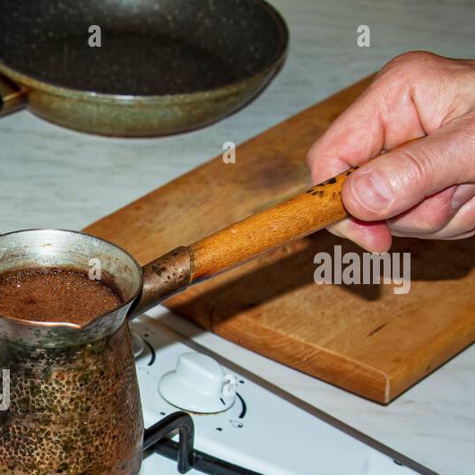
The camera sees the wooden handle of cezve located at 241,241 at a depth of 0.726 meters.
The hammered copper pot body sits 0.688 meters from the camera.
